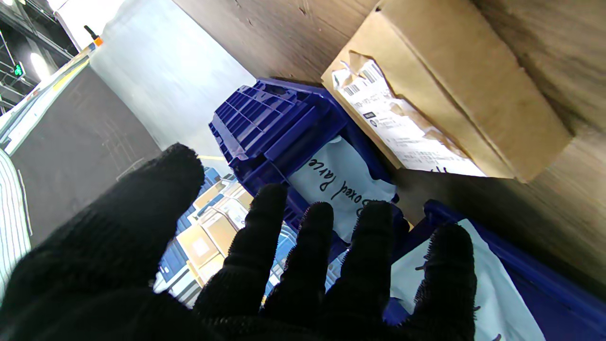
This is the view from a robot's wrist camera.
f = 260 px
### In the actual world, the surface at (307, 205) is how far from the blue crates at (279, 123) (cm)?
I'd say 9.8 cm.

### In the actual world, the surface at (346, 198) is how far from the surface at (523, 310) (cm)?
I'd say 19.0 cm.

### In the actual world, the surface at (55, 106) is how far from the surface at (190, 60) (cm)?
I'd say 48.5 cm.

